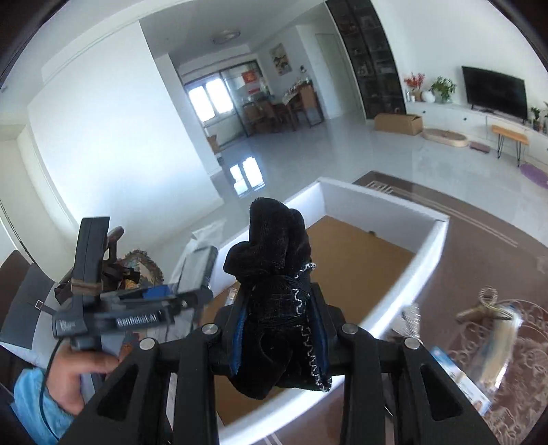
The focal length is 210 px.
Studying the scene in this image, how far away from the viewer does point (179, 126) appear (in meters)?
1.673

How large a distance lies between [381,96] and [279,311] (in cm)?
347.7

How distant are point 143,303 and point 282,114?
4.620 metres

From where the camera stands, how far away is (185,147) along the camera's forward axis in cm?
179.9

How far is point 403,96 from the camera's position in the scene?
2058 mm

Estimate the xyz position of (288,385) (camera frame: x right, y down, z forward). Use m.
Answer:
(0.006, 0.087, 0.099)

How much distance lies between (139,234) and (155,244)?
221mm

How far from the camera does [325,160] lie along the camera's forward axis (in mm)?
2325

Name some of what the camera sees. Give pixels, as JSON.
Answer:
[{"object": "tan bow", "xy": [486, 301]}, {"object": "brown patterned table", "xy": [480, 240]}, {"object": "blue-and-white packet", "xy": [456, 373]}]

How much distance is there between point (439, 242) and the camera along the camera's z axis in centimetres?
24.2

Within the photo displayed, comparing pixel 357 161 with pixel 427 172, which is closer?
pixel 427 172

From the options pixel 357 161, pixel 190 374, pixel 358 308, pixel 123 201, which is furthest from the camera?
pixel 357 161

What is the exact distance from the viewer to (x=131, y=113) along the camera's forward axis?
53.43 inches

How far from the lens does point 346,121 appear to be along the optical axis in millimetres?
3325

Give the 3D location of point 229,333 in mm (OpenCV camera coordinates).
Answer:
(-21, 44, 85)

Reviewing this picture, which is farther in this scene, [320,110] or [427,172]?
[320,110]

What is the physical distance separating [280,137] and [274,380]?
425.8 centimetres

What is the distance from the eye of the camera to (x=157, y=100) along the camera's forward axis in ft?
4.715
